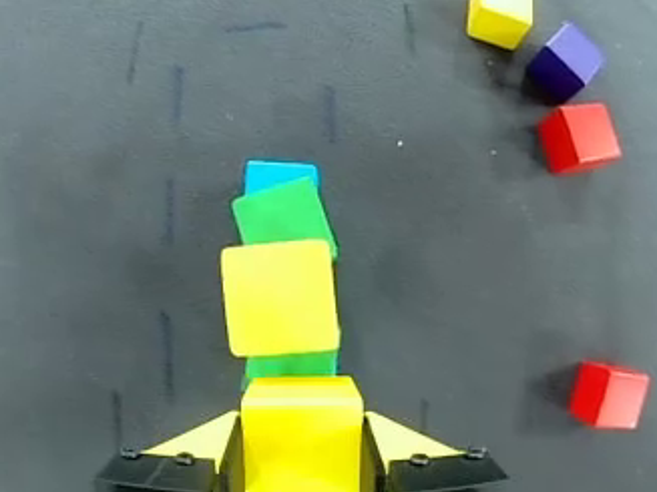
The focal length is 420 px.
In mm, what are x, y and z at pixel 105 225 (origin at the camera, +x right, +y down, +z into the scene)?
(-121, -12, 207)

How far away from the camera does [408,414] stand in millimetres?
196

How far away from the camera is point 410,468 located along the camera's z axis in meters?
0.075

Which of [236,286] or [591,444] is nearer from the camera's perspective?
[236,286]

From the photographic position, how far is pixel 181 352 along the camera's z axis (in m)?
0.200

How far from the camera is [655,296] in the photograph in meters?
0.199

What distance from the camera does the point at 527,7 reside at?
0.185 meters

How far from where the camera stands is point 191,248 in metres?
0.206

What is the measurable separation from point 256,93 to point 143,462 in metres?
0.190

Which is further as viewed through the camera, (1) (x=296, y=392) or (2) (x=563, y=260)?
(2) (x=563, y=260)

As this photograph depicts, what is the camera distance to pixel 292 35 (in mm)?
217

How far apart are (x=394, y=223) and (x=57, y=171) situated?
19.5 centimetres

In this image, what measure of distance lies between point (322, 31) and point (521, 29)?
0.111 meters

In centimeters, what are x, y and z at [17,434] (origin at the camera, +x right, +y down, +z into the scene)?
(-19.6, 12.0, 19.4)

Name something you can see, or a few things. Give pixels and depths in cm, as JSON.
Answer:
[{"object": "small yellow cube", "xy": [302, 432], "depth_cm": 9.8}]

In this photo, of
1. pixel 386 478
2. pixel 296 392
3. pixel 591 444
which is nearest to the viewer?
pixel 386 478

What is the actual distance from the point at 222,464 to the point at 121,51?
24.3 cm

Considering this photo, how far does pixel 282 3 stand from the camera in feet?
0.721
